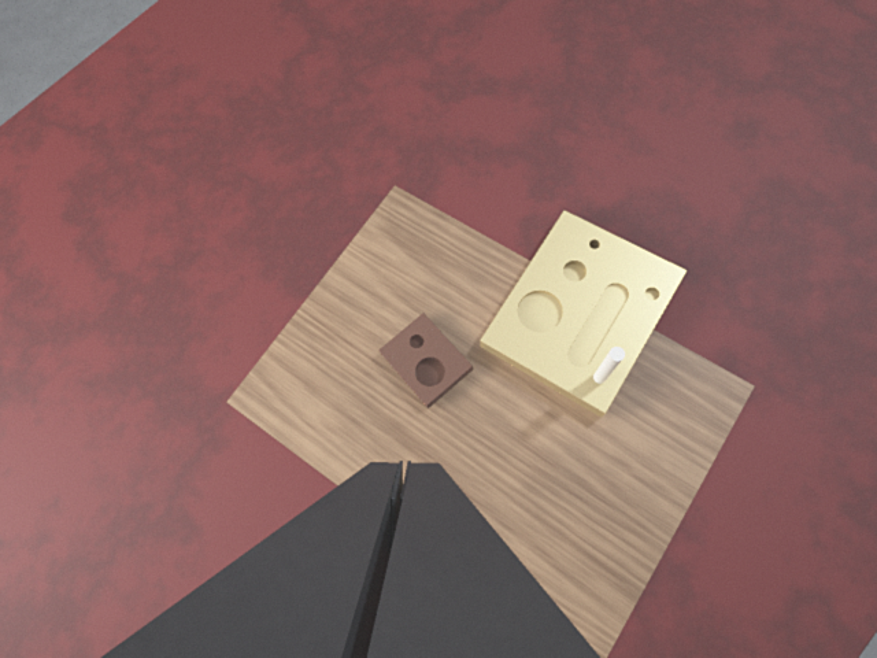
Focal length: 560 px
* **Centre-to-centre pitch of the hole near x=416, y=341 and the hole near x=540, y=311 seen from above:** 10.6 cm
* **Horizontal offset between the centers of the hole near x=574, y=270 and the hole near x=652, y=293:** 6.5 cm
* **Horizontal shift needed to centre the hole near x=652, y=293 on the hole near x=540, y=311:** 9.3 cm
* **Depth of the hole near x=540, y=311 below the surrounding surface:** 0.5 cm
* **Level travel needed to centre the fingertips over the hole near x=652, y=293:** 22.9 cm
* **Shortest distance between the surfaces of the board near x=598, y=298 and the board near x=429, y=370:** 1.8 cm
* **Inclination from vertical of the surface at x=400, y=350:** 90°
